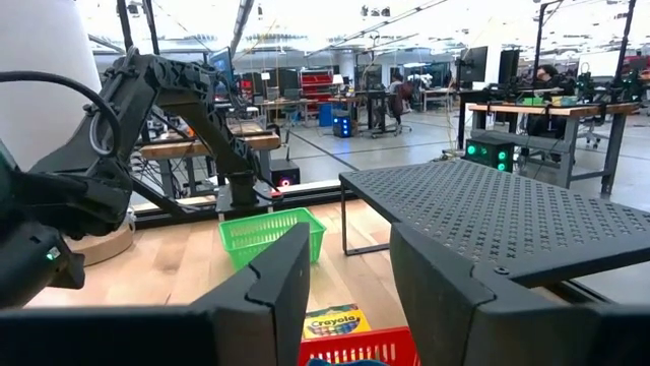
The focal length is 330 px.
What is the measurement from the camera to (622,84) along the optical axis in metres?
3.04

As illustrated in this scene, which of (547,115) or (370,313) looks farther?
(547,115)

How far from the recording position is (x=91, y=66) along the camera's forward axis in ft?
1.74

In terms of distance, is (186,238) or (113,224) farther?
(186,238)

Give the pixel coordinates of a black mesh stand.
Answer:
[488, 219]

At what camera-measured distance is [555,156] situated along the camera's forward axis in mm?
3124

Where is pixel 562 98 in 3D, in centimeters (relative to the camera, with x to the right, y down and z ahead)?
(219.3, -77.0, 301.0)

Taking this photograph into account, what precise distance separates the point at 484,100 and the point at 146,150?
10.795 feet

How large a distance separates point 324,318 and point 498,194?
0.24 metres

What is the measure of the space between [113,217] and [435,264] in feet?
0.99

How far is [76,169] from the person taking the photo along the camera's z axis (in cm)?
30.8

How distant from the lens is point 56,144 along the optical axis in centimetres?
49.3

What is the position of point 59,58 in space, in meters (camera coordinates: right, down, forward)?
(-0.388, -0.181, 0.481)

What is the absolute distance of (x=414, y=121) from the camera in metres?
5.69

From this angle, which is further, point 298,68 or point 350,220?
point 298,68

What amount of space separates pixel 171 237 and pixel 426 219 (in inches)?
20.46

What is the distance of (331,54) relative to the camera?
16.678 ft

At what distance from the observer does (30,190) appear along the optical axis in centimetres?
22.1
